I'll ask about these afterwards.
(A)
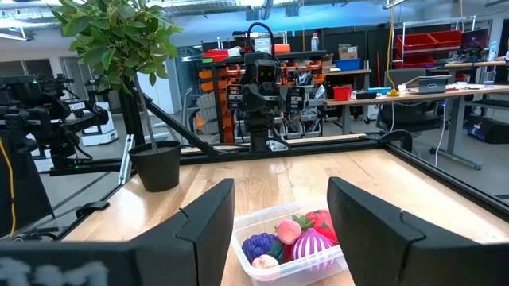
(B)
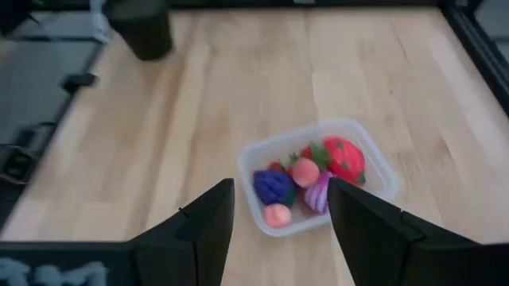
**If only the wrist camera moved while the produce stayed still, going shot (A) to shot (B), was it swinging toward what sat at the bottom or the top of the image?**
the bottom

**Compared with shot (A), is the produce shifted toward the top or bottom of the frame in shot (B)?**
top

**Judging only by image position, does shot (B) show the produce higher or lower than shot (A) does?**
higher

